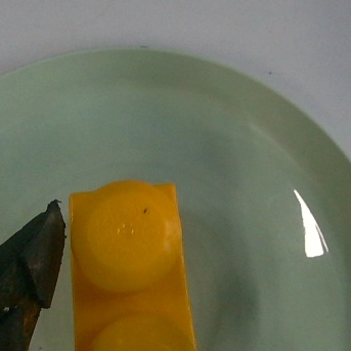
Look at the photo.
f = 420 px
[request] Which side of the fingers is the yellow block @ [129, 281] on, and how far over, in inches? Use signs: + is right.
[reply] -0.9
